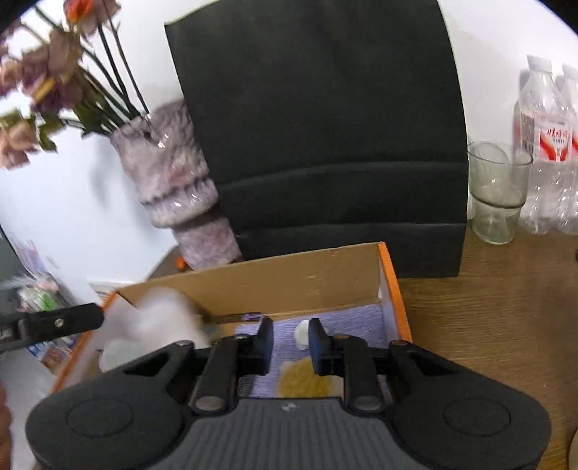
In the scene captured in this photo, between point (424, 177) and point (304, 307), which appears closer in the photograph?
point (424, 177)

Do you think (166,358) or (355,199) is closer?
(166,358)

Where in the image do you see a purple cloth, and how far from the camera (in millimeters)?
(343, 318), 238 millimeters

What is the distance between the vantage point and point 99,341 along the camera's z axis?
24.7 centimetres

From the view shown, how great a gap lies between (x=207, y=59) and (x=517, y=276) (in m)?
0.380

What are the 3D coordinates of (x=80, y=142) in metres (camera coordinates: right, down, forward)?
(-0.481, -0.270, 0.429)

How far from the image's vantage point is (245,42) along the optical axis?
0.175 metres

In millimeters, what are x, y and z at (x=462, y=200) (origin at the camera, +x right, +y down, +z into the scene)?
(150, -52, 194)

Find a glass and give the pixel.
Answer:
(498, 195)

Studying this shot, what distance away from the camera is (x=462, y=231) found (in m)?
0.212

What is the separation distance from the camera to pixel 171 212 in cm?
30.3

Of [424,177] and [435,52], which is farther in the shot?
[424,177]

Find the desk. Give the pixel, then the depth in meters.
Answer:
(487, 307), 0.202 meters

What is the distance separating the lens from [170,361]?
74 millimetres

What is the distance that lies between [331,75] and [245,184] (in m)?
0.139

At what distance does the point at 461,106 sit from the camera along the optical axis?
143 mm

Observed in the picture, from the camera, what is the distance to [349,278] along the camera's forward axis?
0.764ft

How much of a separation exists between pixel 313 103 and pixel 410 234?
0.149 m

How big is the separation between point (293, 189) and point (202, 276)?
0.403 ft

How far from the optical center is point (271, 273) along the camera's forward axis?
0.242 meters
